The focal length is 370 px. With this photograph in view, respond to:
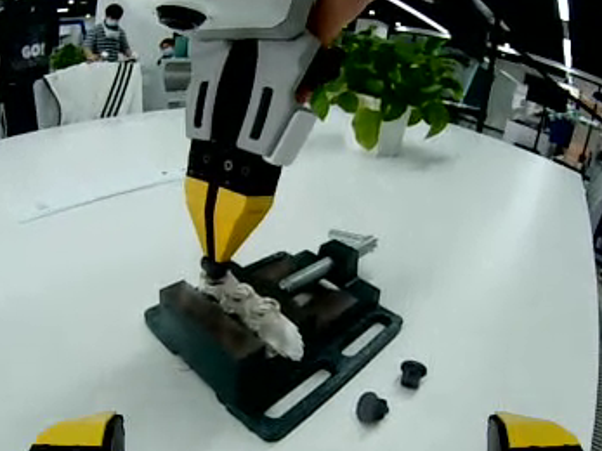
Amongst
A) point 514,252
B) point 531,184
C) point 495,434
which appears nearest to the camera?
point 495,434

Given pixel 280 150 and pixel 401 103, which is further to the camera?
pixel 401 103

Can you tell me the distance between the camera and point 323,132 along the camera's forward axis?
96.3 centimetres

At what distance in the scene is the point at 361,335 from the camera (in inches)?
10.48

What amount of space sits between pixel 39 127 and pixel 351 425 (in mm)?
1083

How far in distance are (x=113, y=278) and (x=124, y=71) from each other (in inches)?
38.34

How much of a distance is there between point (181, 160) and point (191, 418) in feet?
1.660

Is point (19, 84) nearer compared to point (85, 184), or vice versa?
point (85, 184)

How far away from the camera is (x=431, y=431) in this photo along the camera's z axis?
0.189 metres

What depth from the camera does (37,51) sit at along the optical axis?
1.608 m

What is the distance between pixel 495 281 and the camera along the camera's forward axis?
36.7cm

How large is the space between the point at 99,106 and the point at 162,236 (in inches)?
32.37

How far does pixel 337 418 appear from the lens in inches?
7.64

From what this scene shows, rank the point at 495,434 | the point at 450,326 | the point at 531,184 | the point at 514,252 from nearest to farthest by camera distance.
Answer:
the point at 495,434, the point at 450,326, the point at 514,252, the point at 531,184

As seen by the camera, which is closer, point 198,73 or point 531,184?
point 198,73

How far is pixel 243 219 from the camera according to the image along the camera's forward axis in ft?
0.620

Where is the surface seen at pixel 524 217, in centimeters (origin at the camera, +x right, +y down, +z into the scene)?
(41.6, -2.4, 59.5)

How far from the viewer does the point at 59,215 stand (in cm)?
38.3

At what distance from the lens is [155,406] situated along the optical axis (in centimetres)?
18.3

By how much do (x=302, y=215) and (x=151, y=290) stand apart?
220mm

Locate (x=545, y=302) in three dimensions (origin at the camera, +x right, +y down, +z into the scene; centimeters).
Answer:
(27.6, 8.0, 34.0)

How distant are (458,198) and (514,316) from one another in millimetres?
346

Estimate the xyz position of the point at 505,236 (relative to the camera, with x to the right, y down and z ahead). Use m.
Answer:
(0.308, 0.011, 0.492)
